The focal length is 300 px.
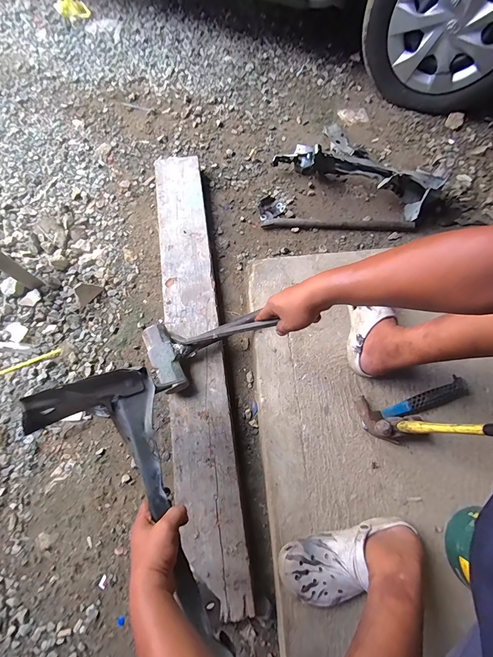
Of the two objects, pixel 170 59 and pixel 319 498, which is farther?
pixel 170 59

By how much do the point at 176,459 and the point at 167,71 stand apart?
153.5 centimetres

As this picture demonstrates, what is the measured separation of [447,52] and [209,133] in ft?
2.828

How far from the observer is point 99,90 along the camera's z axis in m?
1.259

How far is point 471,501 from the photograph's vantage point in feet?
2.196

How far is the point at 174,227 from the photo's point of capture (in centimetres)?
94.0

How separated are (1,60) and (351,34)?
1544 mm

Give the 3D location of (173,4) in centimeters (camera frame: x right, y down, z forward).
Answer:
(-35.1, -156.5, 144.6)

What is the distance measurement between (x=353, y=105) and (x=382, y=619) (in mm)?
1569

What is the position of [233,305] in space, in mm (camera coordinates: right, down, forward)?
(-38, -70, 894)

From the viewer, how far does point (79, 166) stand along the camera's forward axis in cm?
112.8

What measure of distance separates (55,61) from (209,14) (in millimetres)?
750

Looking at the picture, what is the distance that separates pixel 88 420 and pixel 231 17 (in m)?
1.881

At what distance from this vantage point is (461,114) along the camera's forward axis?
3.849 feet

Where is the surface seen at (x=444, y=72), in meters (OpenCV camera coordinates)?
(0.710, -0.918, 1.071)

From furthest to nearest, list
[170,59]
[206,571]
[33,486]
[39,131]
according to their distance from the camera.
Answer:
1. [170,59]
2. [39,131]
3. [33,486]
4. [206,571]

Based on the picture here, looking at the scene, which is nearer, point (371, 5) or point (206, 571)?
point (206, 571)

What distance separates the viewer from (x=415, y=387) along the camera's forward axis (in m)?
0.757

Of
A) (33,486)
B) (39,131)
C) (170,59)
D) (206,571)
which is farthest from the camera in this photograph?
(170,59)

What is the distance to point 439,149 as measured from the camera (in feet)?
3.775

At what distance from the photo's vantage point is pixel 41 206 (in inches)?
41.83

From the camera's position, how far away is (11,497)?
2.473 feet

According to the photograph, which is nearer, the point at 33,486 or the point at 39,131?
the point at 33,486
